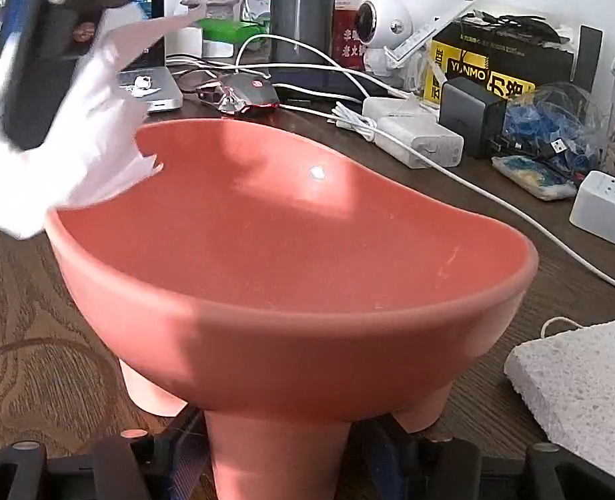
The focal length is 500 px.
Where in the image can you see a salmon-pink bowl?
(296,270)

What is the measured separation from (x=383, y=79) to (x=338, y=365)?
63.8cm

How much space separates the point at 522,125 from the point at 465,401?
1.129ft

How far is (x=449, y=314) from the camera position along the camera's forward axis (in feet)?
0.27

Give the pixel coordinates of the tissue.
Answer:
(63, 157)

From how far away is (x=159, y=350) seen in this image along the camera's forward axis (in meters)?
0.08

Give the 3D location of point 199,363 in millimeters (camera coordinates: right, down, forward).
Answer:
(-18, 19, 81)

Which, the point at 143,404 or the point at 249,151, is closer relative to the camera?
the point at 143,404

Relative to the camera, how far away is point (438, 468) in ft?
0.28

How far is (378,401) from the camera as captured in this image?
88mm

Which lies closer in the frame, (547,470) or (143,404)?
(547,470)

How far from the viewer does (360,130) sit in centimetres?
42.8

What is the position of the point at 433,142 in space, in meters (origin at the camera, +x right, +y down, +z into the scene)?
(0.099, -0.086, 0.378)

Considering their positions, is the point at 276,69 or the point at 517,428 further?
the point at 276,69

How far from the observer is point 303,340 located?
75 mm

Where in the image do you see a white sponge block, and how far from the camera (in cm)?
(609, 384), 17.3 cm

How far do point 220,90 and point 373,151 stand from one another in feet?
0.62

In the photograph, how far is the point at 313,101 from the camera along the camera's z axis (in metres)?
0.53

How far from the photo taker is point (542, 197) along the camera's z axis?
1.148ft

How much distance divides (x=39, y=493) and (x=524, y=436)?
0.533 ft
